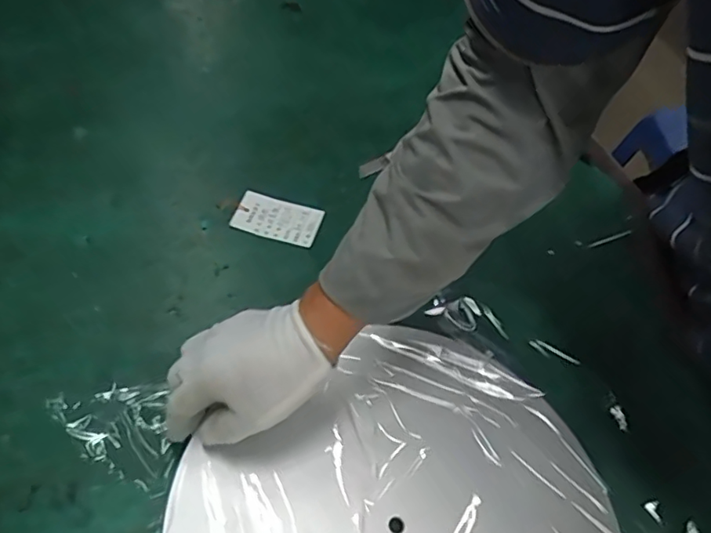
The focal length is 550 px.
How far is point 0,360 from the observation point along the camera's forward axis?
448mm

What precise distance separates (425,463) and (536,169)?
0.790ft

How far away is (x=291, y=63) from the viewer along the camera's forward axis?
2.576 ft

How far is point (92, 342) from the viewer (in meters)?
0.477

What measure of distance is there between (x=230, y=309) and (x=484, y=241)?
0.252m

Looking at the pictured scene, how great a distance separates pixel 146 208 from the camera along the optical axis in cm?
57.7

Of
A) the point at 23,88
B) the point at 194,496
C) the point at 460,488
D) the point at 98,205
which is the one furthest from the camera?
the point at 23,88

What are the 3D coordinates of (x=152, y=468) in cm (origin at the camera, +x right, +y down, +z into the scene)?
(-15.8, 15.7, 41.8)

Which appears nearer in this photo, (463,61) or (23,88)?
(463,61)

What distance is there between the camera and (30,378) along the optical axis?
444 mm

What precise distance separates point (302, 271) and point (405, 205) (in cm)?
20.7

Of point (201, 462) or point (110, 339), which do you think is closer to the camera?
point (201, 462)

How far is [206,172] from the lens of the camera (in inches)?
24.06

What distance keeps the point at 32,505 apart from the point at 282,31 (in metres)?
0.679

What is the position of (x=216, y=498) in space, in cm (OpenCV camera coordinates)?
(-10.5, 17.4, 40.9)

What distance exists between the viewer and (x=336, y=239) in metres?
0.582

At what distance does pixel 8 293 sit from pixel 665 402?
0.616 metres

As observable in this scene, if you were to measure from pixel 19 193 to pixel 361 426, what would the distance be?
16.80 inches

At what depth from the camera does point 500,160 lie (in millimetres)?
363

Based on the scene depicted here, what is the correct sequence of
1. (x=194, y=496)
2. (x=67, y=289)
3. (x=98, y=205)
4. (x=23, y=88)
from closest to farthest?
(x=194, y=496), (x=67, y=289), (x=98, y=205), (x=23, y=88)

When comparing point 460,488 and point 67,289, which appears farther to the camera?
point 67,289

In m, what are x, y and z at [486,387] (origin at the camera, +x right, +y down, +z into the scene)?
(0.113, 0.106, 0.492)

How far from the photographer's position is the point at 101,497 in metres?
0.405
